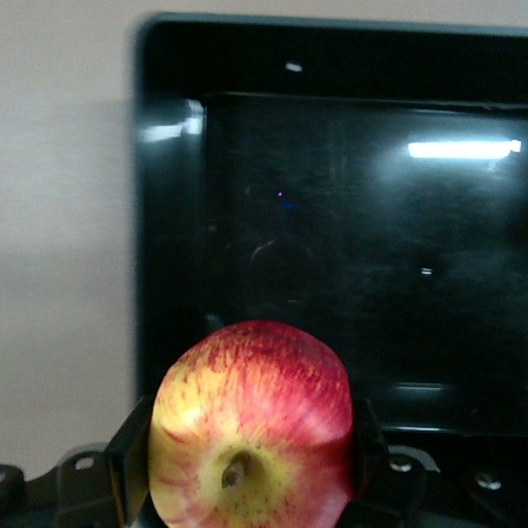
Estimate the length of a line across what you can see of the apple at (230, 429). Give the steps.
True span ≈ 6.1 cm
Edge pixels: (149, 429), (352, 429)
Span in the image = 352 − 149 = 203 px
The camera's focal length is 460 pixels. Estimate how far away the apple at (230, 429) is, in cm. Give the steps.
Distance from the camera = focal length × true span ÷ span in the image = 460 × 6.1 ÷ 203 = 13.8 cm
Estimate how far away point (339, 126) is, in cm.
28.6
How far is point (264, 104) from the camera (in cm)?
28.5
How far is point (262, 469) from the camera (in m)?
0.133
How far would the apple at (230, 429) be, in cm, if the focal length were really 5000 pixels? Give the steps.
Distance from the camera = focal length × true span ÷ span in the image = 5000 × 6.1 ÷ 203 = 150.2 cm
